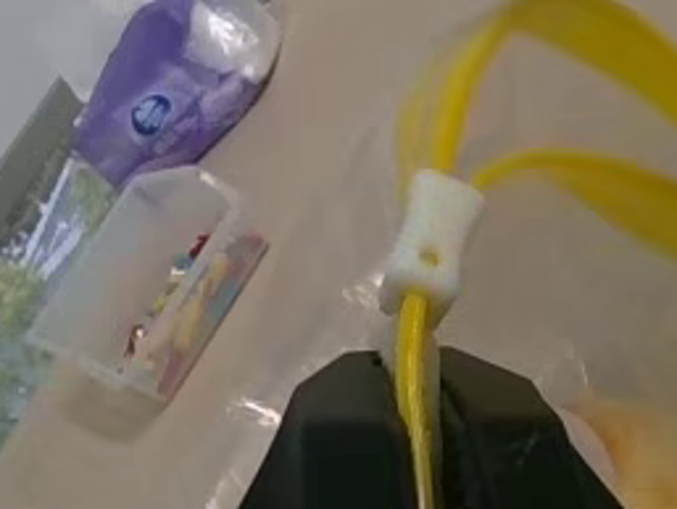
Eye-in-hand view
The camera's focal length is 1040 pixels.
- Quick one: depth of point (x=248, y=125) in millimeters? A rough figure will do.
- 539 mm
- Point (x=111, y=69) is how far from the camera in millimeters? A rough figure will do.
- 548 mm
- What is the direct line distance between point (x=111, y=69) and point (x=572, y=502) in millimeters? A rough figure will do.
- 510 mm
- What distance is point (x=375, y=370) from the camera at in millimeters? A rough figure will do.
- 84 mm
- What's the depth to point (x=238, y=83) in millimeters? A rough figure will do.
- 545 mm
